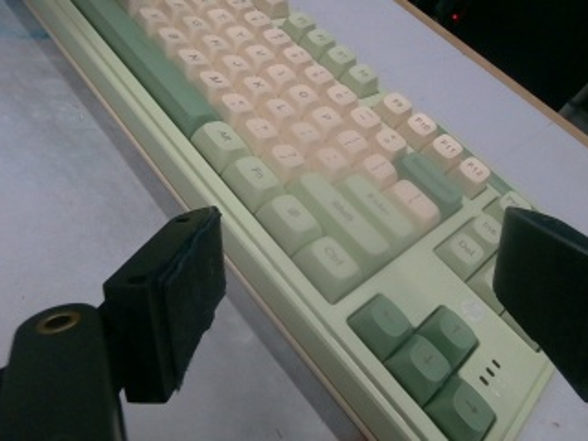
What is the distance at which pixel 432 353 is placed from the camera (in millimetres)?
132

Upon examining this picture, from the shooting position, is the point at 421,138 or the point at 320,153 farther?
the point at 421,138

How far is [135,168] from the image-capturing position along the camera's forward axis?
0.606 ft

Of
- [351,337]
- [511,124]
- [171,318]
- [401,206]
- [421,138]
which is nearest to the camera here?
[171,318]

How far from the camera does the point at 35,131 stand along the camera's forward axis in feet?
0.597

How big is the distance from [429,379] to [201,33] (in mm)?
201

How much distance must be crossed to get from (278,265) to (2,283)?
89 millimetres

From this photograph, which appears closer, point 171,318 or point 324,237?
point 171,318

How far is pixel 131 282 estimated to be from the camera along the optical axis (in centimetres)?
6.8

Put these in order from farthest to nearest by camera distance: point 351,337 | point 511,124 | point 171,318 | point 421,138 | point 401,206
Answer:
point 511,124
point 421,138
point 401,206
point 351,337
point 171,318

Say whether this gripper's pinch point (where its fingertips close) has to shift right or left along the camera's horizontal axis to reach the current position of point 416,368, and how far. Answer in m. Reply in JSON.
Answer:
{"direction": "right", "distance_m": 0.021}

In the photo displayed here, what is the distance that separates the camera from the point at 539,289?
83 millimetres

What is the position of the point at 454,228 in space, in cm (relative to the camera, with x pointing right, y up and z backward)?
(7.6, -0.4, -18.3)

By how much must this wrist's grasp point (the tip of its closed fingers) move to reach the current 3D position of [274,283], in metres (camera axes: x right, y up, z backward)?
(-0.025, -0.016, -0.034)

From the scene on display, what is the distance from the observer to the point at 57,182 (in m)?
0.168

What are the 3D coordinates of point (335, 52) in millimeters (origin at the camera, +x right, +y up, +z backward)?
(25, 100, -236)

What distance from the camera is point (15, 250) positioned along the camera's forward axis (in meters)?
0.146

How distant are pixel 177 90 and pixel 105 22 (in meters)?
0.060

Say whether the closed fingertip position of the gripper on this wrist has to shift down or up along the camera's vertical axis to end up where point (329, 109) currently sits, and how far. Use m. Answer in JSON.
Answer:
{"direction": "up", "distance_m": 0.064}

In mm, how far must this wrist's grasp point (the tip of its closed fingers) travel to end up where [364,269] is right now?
43

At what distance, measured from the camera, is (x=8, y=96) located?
0.190m

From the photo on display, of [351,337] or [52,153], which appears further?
[52,153]

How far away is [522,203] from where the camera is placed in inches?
7.48

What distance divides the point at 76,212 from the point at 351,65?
0.166 meters

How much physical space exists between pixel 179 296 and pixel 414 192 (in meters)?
0.134

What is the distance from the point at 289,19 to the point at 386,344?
0.206m

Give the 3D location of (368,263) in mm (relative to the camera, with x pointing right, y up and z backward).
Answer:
(29, -17, -152)
